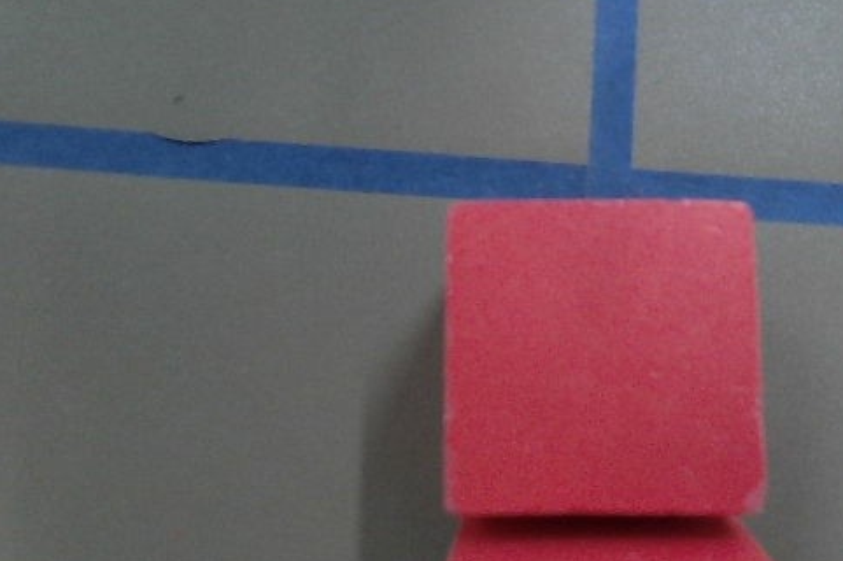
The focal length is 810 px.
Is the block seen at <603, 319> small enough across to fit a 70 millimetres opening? yes
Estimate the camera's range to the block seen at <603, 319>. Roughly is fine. 13 centimetres
